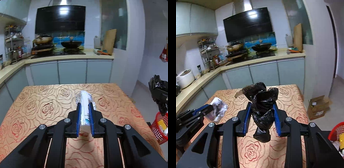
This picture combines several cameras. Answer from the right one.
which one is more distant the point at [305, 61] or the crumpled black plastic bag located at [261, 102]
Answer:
the point at [305, 61]
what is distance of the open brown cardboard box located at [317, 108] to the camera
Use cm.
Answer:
73.5 centimeters
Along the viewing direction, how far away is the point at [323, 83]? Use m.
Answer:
0.735 meters
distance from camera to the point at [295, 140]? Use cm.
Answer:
4.6 centimeters
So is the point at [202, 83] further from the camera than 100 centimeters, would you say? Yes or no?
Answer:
no
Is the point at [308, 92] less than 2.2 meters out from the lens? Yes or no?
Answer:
yes
